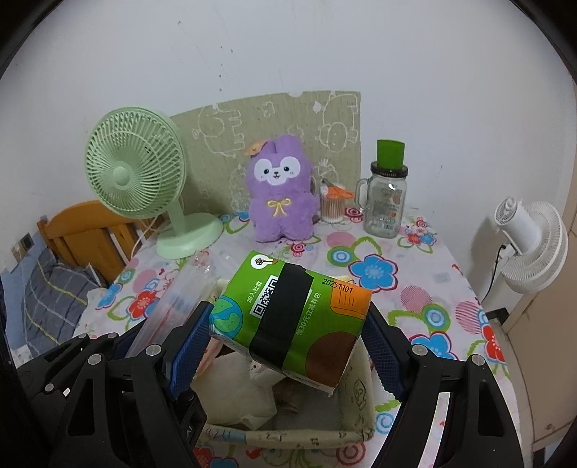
[request] Panning a tight window horizontally from the purple plush toward the green-lidded jar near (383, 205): is that a pan to the right or left?
[reply] right
[request] Suppose the purple plush stays put and the green-lidded jar gets nudged toward it. Seen from the camera, does the green-lidded jar slide right or left?
[reply] left
